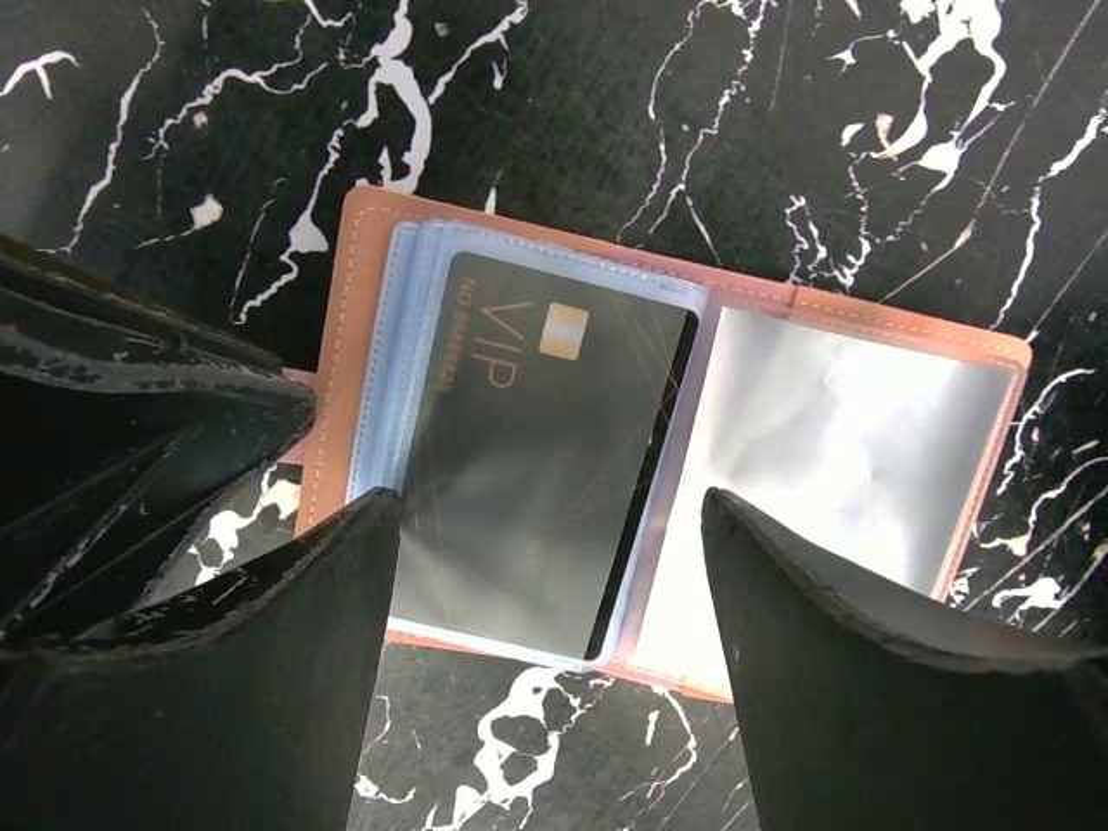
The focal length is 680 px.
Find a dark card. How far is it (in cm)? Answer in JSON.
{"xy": [556, 373], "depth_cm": 14.7}
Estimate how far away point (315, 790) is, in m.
0.10
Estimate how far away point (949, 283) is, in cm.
16.7
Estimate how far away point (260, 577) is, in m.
0.10
